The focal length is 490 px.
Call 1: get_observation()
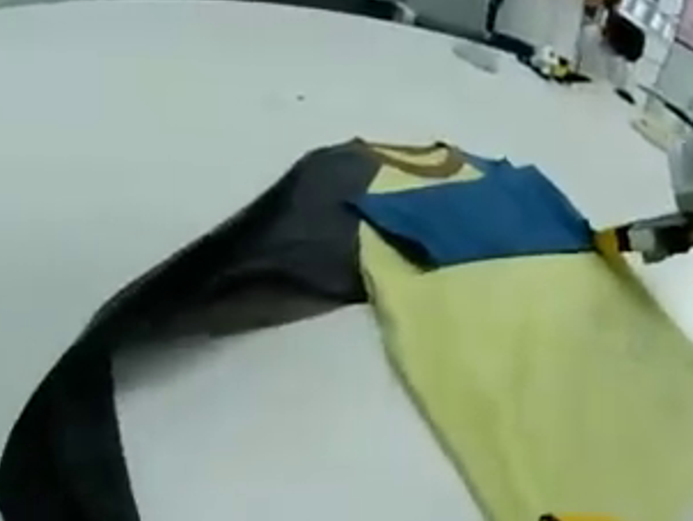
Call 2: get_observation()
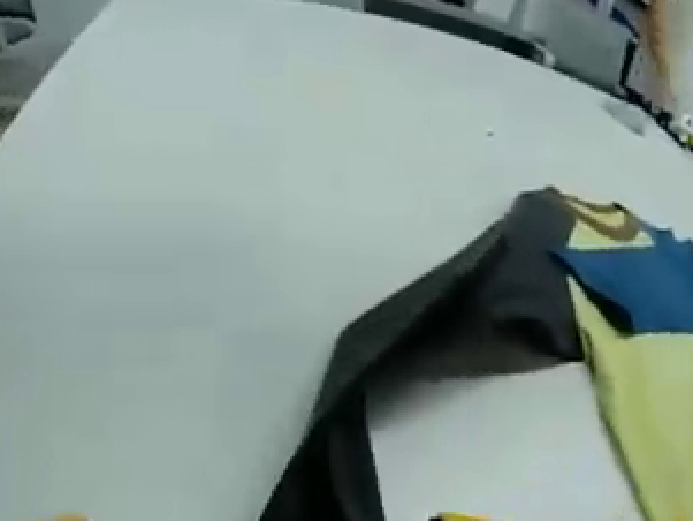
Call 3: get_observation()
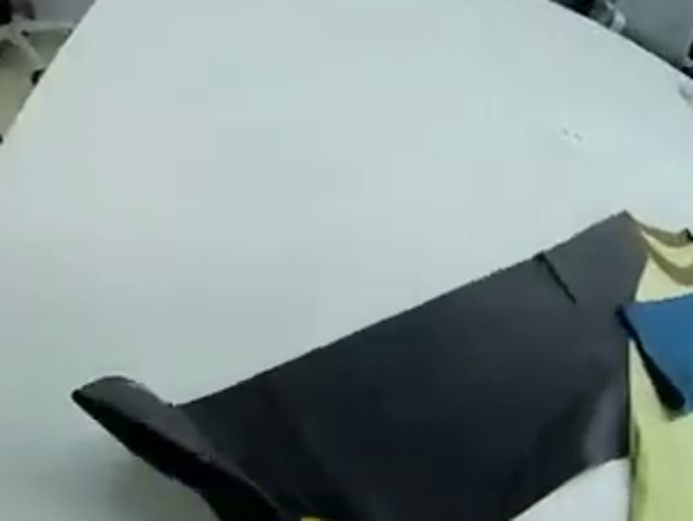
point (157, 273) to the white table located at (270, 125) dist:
145 mm
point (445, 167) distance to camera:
351 mm
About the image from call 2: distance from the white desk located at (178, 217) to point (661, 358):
359 mm
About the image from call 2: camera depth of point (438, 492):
190 mm
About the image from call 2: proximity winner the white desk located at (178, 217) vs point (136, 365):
point (136, 365)
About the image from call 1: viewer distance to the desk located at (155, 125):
422 mm
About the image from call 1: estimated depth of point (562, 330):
353 mm
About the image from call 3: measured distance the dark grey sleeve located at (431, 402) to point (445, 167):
186 mm
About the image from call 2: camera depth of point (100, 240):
247 mm
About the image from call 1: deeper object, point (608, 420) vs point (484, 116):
point (484, 116)
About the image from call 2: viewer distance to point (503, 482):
201 mm
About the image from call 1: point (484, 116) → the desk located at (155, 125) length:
506 mm
